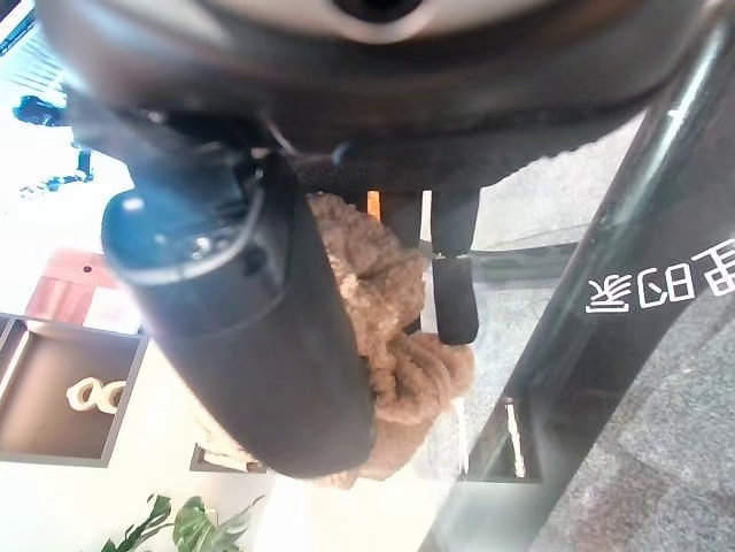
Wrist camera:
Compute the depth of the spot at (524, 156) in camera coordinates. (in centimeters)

I'd say 6.0 centimeters.

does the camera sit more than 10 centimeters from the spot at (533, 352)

Yes.

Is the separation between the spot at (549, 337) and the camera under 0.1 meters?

No.

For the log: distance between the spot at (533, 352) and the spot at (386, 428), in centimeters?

My estimate is 19.4 centimeters.

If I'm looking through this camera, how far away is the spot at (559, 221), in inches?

Approximately 26.1 inches.

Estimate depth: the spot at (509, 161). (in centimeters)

The camera is 6.2 centimeters from the spot at (509, 161).

